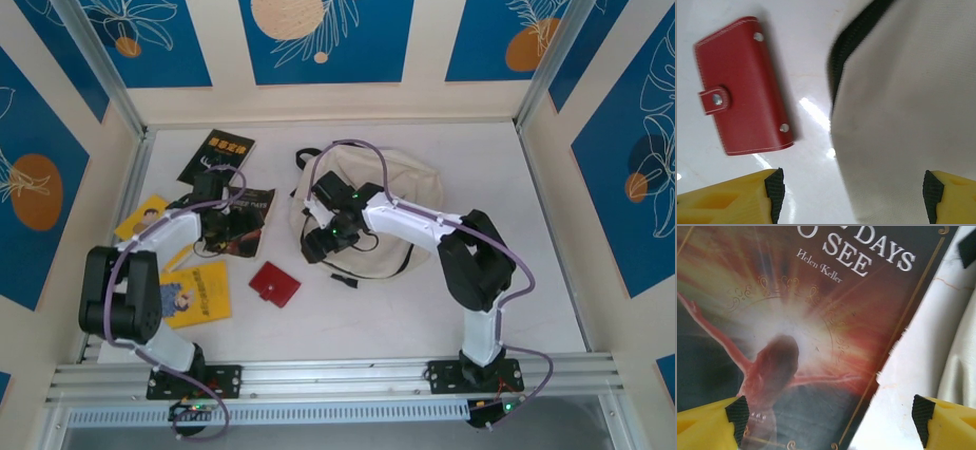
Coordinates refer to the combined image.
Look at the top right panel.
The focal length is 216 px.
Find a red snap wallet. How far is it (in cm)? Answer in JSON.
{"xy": [742, 100], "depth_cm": 17.4}
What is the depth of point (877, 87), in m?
0.148
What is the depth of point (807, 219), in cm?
18.9
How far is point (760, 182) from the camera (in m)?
0.076
